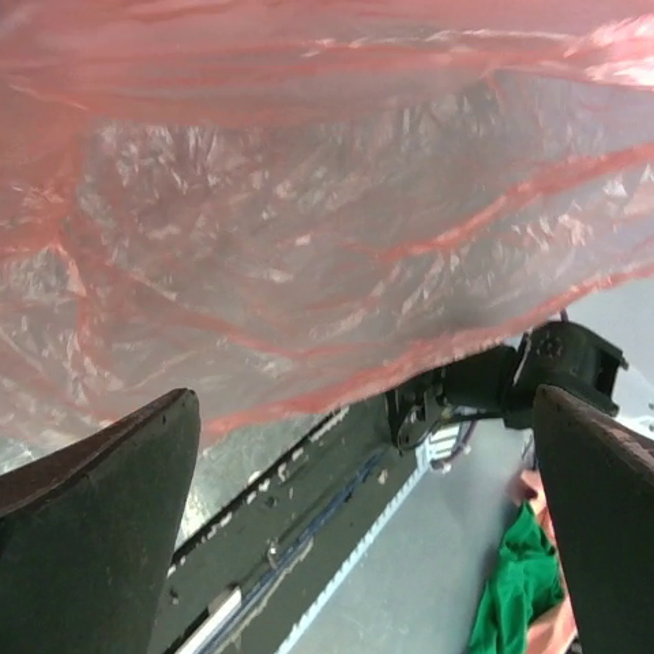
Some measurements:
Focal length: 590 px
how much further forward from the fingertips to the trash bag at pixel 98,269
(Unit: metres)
about 0.093 metres
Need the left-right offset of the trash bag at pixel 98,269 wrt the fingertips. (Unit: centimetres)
left 10.9 centimetres
